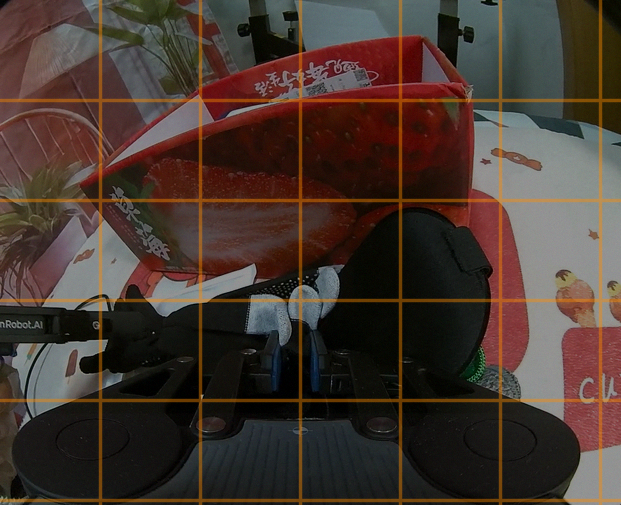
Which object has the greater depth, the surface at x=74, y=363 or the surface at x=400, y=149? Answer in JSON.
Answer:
{"result": "surface at x=74, y=363"}
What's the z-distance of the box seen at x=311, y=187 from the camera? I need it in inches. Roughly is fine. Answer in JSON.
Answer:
{"result_in": 6}
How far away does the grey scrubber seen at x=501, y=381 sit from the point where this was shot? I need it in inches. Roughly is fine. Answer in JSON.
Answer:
{"result_in": 4}
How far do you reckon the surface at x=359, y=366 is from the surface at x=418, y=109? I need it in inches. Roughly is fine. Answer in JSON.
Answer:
{"result_in": 4}
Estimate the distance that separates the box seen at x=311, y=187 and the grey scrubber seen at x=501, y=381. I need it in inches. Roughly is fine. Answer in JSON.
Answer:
{"result_in": 5}
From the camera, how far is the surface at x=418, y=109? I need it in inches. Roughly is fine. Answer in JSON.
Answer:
{"result_in": 4}
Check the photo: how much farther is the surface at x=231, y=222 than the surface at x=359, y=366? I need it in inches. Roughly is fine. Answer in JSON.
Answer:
{"result_in": 4}
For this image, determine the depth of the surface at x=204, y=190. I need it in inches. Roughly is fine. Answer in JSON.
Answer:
{"result_in": 7}
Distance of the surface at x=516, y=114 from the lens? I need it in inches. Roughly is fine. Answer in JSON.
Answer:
{"result_in": 12}
